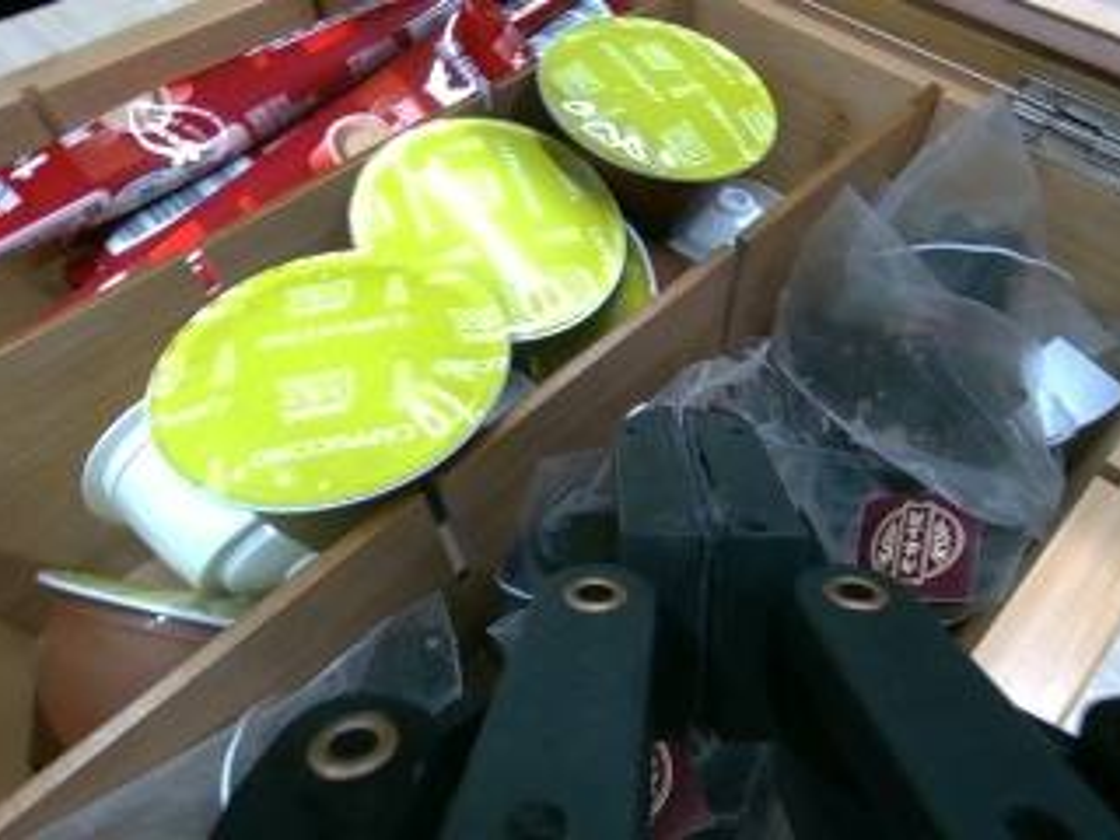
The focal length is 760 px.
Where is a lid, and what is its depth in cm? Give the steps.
Position in the image: (327, 379)
Opposite edges: (147, 413), (506, 348)
Size in the image = √((506 − 147)² + (413 − 348)²) = 365 px
Real size ≈ 5.2 cm
Distance from the camera = focal length × real size / size in the image = 760 × 5.2 / 365 = 10.8 cm
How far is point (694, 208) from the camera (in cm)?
16.9
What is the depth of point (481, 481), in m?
0.116
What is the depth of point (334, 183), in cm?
14.7
